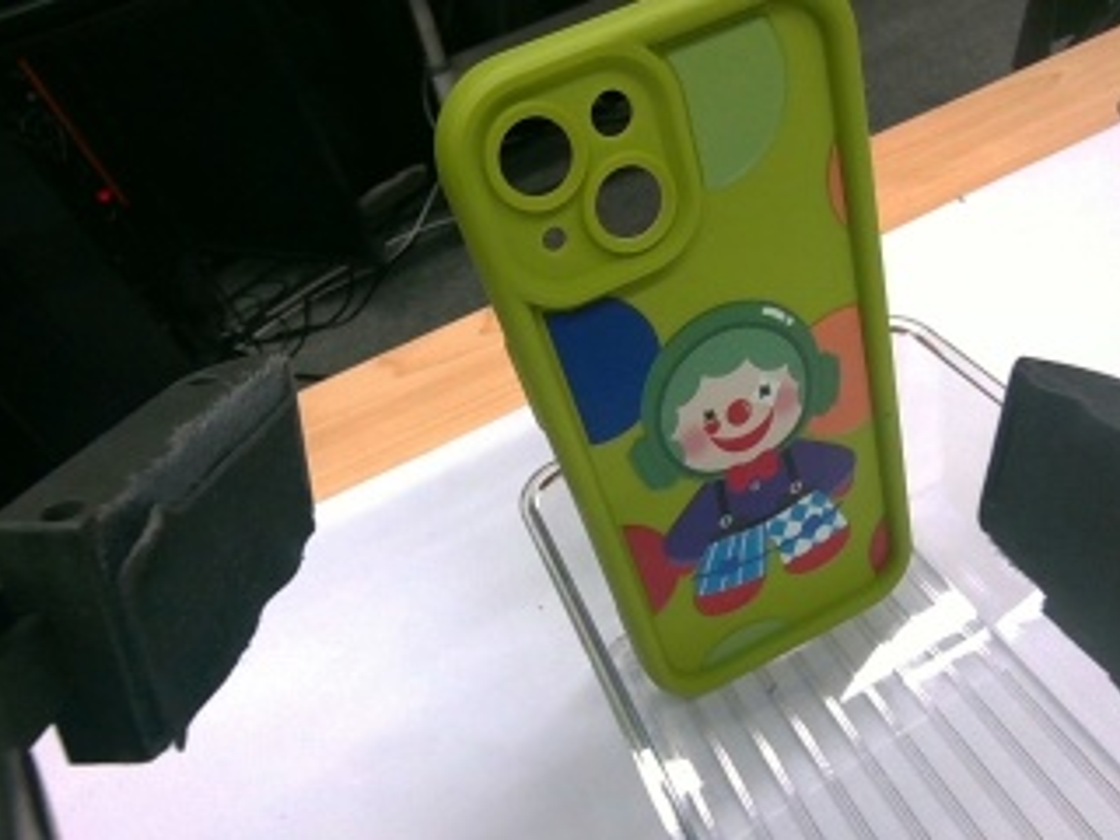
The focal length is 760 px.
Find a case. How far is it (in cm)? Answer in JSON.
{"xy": [701, 330], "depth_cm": 14.8}
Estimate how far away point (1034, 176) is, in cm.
32.4
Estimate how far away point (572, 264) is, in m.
0.134
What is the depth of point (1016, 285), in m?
0.281
